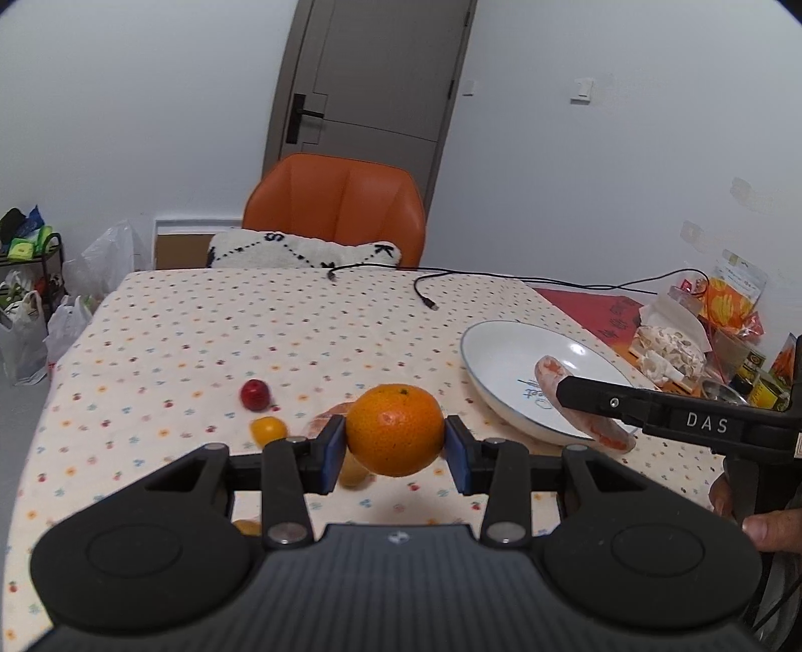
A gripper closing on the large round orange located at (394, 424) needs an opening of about 1.5 inches.
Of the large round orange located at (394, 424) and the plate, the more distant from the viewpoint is the plate.
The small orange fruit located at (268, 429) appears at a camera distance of 9.6 inches.
